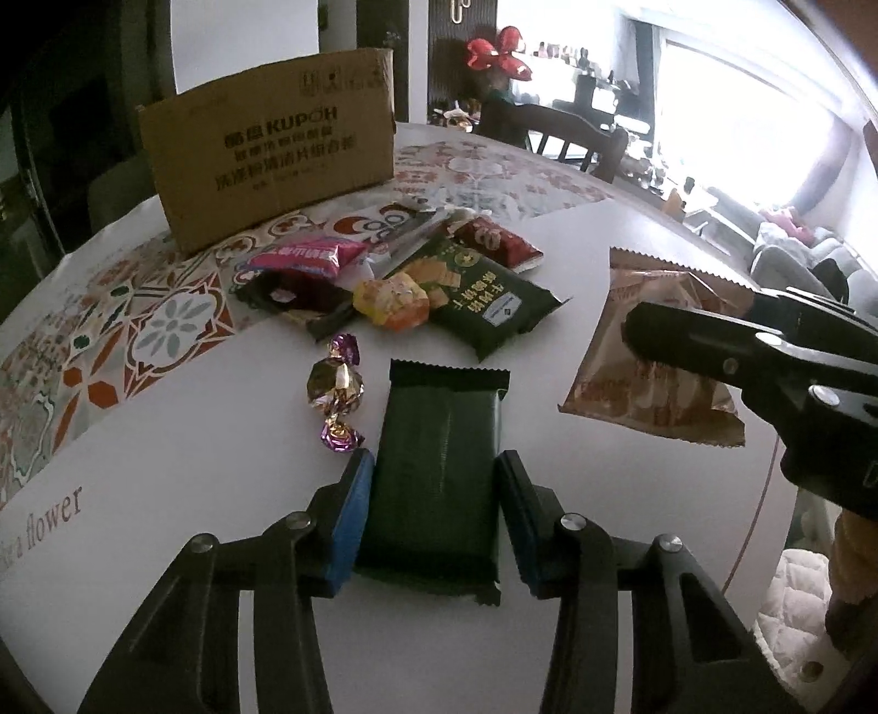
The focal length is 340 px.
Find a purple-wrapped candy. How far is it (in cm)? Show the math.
Pixel: (333, 380)
Endpoints: (307, 398), (363, 390)
Size in the image = √((363 - 307)² + (398 - 390)²) = 57 px
Physical size ≈ 2.3 cm
Distance = focal length · physical size / size in the image = 340 · 2.3 / 57 = 13.7 cm
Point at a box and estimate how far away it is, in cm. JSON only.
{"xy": [254, 145], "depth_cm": 20.5}
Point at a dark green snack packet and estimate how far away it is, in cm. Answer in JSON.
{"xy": [431, 526], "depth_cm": 9.9}
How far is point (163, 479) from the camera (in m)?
0.114
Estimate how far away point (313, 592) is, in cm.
6.4
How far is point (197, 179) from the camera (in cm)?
19.3
